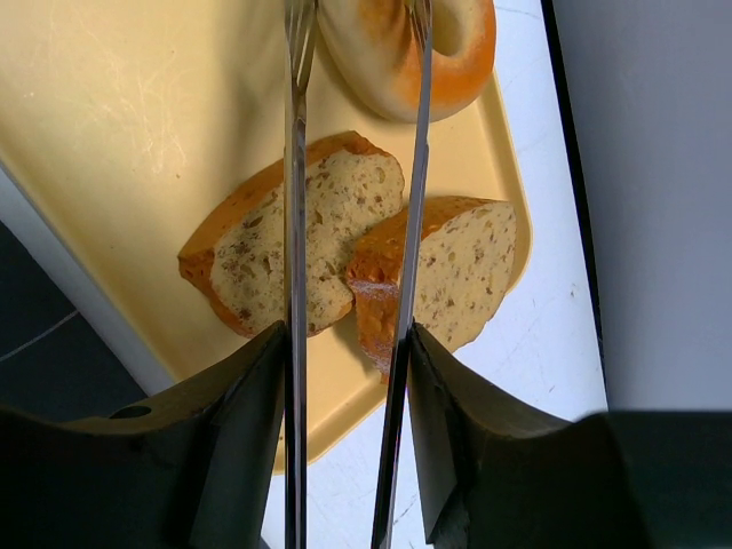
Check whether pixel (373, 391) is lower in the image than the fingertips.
Yes.
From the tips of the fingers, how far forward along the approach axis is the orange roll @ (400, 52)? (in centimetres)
About 10.5 cm along the axis.
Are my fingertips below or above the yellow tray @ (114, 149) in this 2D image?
The fingertips appear below the yellow tray @ (114, 149) in the 2D image.
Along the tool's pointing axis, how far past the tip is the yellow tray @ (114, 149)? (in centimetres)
I'd say 5.9 cm.
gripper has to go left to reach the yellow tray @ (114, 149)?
yes
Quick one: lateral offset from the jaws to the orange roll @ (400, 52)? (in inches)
I'd say 0.8 in right.
